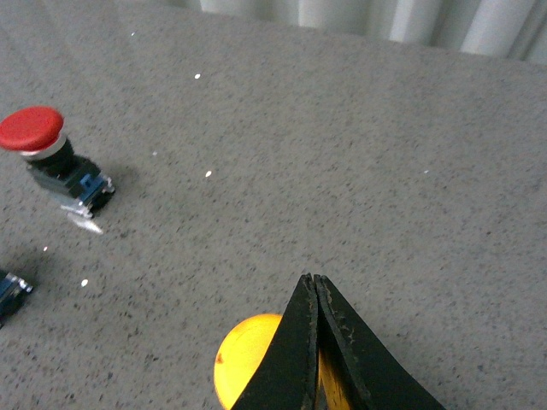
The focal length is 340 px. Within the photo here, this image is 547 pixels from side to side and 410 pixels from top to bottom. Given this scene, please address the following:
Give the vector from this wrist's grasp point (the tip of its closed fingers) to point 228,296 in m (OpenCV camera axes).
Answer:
(-0.037, 0.034, 0.118)

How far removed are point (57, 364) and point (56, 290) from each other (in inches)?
1.95

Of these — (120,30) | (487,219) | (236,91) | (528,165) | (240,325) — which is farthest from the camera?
(120,30)

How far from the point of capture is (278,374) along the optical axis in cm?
6.3

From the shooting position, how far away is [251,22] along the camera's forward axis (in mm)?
447

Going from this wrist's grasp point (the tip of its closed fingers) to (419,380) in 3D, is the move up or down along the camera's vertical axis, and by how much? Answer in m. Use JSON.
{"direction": "down", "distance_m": 0.072}

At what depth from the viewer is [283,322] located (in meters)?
0.076

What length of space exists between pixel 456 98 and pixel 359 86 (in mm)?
96

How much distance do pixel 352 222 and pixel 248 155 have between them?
0.107 meters

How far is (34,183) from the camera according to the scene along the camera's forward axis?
285mm

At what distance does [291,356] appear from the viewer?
67 millimetres

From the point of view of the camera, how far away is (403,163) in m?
0.283

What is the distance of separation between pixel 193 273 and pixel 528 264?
224 millimetres

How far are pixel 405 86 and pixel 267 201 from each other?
0.664 feet

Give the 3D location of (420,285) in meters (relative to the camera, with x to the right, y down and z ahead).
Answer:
(0.094, 0.049, 0.218)

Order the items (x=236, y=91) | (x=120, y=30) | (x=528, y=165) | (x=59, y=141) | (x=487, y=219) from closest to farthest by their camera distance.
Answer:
(x=59, y=141), (x=487, y=219), (x=528, y=165), (x=236, y=91), (x=120, y=30)

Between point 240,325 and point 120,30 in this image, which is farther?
point 120,30

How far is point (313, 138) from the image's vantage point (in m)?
0.305

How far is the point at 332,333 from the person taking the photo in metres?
0.074

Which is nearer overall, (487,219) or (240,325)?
(240,325)

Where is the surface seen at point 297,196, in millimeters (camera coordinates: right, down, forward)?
(18, -10, 266)

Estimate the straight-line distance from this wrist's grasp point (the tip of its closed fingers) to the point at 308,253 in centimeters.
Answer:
13.6

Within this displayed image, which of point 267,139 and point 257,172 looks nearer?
point 257,172

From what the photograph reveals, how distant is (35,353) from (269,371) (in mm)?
207

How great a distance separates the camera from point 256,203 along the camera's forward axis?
263 mm

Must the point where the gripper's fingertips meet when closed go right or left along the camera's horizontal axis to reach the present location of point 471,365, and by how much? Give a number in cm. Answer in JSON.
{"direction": "right", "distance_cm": 10.3}

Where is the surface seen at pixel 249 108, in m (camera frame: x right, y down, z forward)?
(-0.024, -0.100, 0.335)
